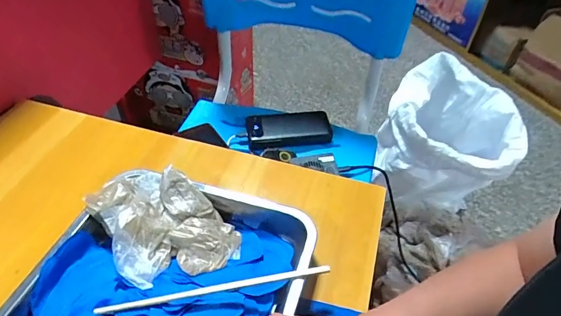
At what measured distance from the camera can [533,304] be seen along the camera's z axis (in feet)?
0.838

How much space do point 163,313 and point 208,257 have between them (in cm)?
7.8

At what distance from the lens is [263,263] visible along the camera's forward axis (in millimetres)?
444

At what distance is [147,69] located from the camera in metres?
1.315

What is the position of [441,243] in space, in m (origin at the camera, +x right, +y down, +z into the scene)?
(0.364, 0.193, 0.883)

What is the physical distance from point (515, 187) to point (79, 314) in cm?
176.9

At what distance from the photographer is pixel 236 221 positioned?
0.485 m

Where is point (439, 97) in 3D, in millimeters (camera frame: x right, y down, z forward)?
(485, -185, 1192)

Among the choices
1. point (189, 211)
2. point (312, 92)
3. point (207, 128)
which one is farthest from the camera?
point (312, 92)

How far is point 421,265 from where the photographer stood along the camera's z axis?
2.865 feet

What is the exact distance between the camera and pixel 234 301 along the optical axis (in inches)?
15.83

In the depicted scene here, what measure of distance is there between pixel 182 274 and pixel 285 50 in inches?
98.25

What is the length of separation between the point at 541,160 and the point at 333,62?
4.504ft

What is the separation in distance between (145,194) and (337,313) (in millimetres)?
268

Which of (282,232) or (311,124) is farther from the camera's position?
(311,124)

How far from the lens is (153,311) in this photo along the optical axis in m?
0.375

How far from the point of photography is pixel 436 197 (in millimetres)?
1121

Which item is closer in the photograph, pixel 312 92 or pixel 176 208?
pixel 176 208

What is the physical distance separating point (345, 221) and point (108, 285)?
29.7 cm

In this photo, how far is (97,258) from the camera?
445 millimetres

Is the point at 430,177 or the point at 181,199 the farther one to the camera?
the point at 430,177

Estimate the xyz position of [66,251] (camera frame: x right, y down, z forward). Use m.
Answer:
(-0.238, 0.104, 0.432)

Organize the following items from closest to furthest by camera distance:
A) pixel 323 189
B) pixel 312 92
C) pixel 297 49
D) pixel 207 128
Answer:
1. pixel 323 189
2. pixel 207 128
3. pixel 312 92
4. pixel 297 49
